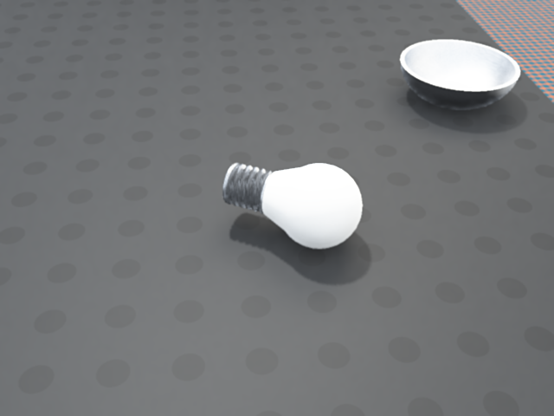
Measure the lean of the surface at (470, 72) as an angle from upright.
Approximately 47 degrees
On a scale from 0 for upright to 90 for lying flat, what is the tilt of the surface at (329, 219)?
Approximately 20 degrees
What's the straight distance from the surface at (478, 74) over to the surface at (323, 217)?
Approximately 26.6 centimeters
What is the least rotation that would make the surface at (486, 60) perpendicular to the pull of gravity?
Approximately 67 degrees
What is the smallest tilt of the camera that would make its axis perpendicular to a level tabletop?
Approximately 52 degrees
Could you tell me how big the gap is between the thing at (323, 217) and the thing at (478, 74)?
Approximately 14.4 centimeters
